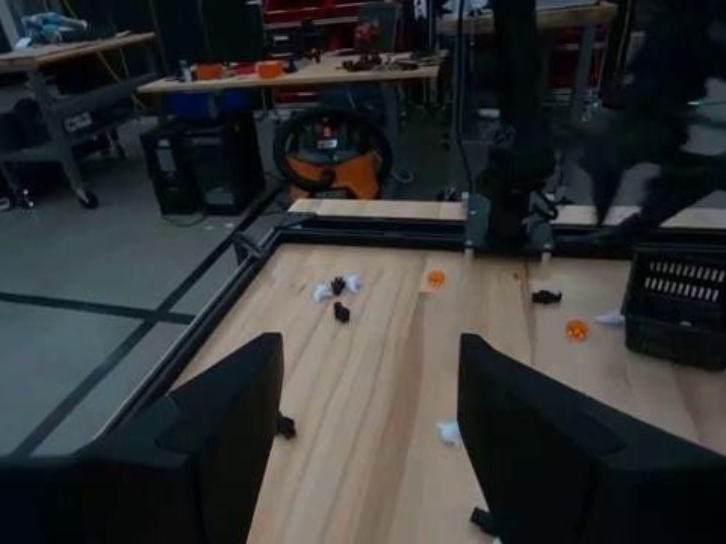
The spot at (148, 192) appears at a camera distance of 354 centimetres.
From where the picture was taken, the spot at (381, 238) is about 79 centimetres away.
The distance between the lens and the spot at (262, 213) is 304 centimetres.
